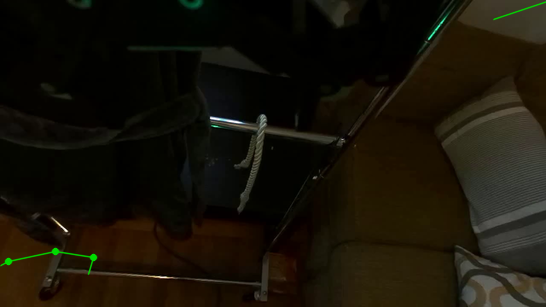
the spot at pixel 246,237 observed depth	129.1 cm.
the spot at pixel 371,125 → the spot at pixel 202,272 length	83.5 cm.
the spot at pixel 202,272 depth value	118.8 cm.
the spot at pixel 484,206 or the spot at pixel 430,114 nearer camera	The spot at pixel 484,206.
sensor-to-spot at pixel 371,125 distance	113.9 cm.
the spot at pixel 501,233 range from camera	95.7 cm.
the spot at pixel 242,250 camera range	125.9 cm.
